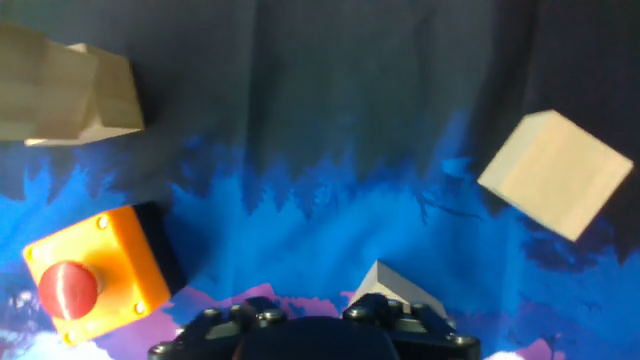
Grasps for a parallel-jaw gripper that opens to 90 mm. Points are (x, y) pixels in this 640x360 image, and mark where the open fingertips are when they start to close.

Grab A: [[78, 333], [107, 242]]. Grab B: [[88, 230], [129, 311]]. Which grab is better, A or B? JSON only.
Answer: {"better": "A", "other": "slips"}

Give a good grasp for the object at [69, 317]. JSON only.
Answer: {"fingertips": [[60, 244], [101, 324]]}

